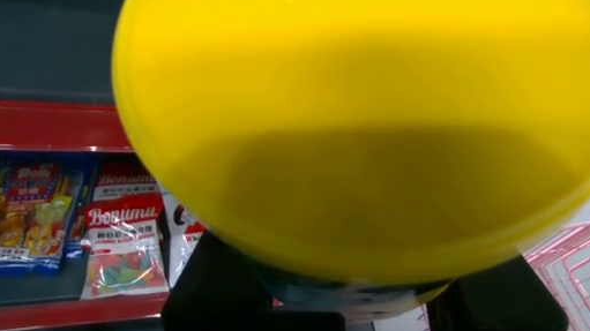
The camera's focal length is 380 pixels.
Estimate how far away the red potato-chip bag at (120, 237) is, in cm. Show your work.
Real span: about 16.4 cm
Opposite edges: (118, 198), (125, 294)
Span in the image = sqrt((125 - 118)^2 + (294 - 198)^2) = 96 px
Depth = focal length * real span / span in the image = 380 * 16.4 / 96 = 64.9 cm
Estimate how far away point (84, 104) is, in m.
0.300
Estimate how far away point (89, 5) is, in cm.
40.0
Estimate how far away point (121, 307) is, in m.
0.601
